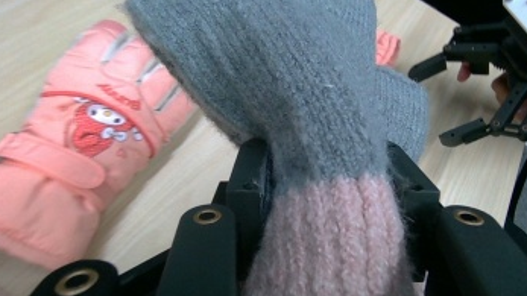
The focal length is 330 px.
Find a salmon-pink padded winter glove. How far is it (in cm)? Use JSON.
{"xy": [55, 172], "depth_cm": 21.6}
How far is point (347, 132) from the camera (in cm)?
8.3
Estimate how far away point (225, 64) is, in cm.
9.5
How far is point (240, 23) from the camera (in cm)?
9.6
